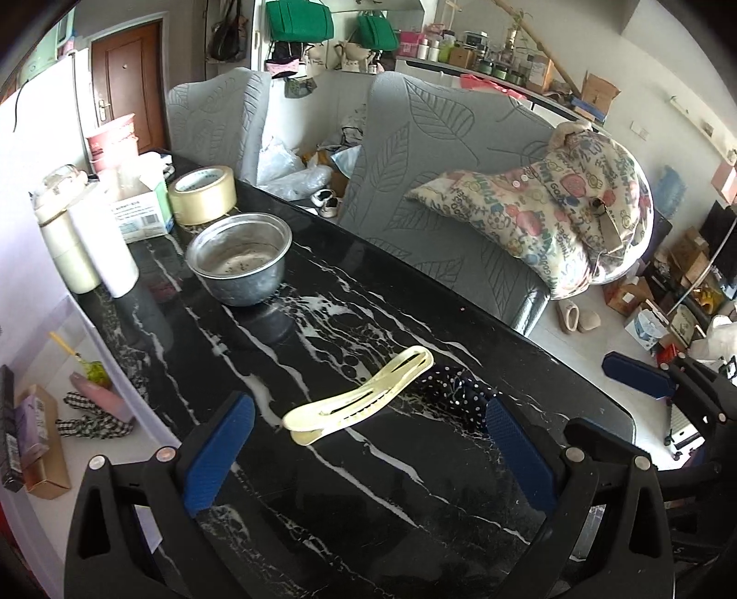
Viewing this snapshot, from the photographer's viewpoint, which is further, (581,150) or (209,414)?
(581,150)

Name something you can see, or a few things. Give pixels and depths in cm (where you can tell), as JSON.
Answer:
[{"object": "black marble worktop", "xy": [415, 484], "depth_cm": 16.9}, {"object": "dark polka-dot scrunchie", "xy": [456, 392], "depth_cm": 19.2}, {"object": "cream hair clip", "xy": [359, 396], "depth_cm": 18.7}, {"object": "metal bowl", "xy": [240, 265]}]

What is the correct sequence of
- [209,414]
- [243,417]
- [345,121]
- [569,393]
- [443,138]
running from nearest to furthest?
[243,417] → [209,414] → [569,393] → [443,138] → [345,121]

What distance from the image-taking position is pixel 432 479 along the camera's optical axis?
171mm

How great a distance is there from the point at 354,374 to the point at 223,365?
109 mm

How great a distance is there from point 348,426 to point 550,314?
153.8cm

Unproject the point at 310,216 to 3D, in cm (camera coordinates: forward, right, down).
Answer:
(35.5, -7.6, -12.7)

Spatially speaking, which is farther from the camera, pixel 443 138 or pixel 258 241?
pixel 443 138

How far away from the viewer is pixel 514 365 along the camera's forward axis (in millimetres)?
240

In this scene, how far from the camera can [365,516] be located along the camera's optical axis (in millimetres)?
151

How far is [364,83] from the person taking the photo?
1.540 m

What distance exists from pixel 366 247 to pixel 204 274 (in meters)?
0.185

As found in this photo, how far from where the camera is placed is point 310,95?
157.7 centimetres

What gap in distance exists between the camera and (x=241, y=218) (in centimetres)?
25.5

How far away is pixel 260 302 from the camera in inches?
10.05

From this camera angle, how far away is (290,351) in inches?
8.91

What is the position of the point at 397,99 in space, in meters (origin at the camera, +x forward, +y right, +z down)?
(0.371, 0.051, -0.353)

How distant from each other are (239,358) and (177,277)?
0.140 metres
